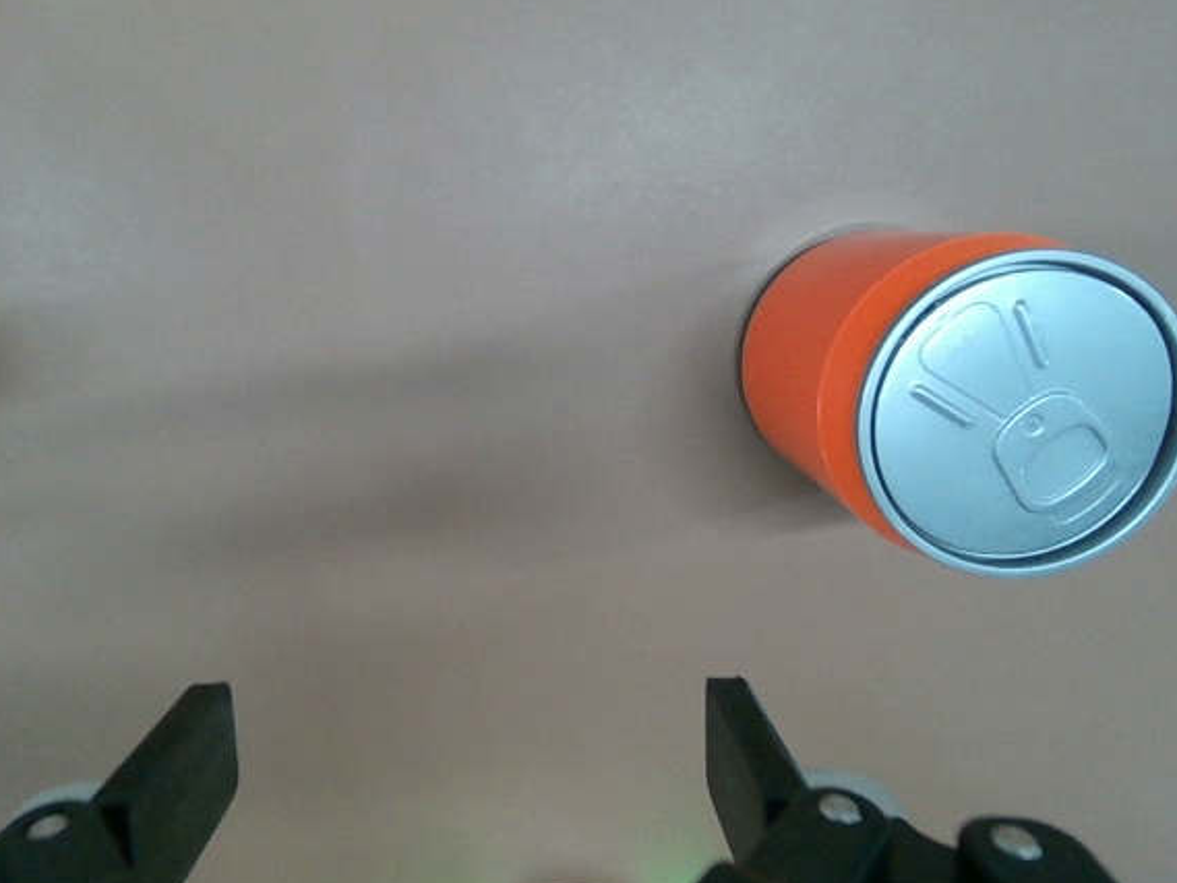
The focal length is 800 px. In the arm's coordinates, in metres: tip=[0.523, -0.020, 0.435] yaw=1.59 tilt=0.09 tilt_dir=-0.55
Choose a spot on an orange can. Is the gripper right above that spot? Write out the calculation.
Orange can: at (921, 367)
Spot straight below the gripper: (531, 368)
Offset right in the image ≈ 0.195 m
Offset up in the image ≈ 0.029 m
Image right, in the arm's axes = (cos(yaw), sin(yaw)) = (cos(1.59), sin(1.59)) = (-0.019, 1.000)
Image up, in the arm's axes = (-sin(yaw), cos(yaw)) = (-1.000, -0.019)
Move = offset right · image right + offset up · image up = 0.195 · (-0.019, 1.000) + 0.029 · (-1.000, -0.019) = (-0.033, 0.194) m
Target = tip + move = (0.523, -0.020) + (-0.033, 0.194) = (0.490, 0.174) m
Distance to move = √((-0.033)² + 0.194²) = 0.197 m
Lined up (within 0.02 m)? 0.197 ≥ 0.02, so no
